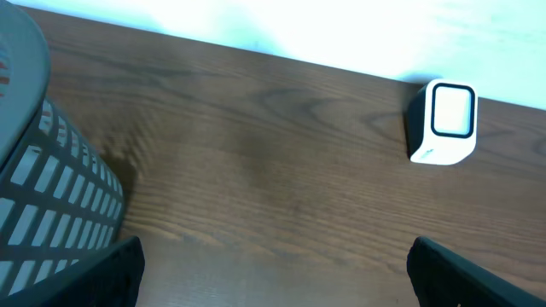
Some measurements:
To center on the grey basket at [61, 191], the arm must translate left.
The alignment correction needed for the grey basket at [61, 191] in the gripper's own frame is 174 mm left and 55 mm down.
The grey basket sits 225 mm from the camera.
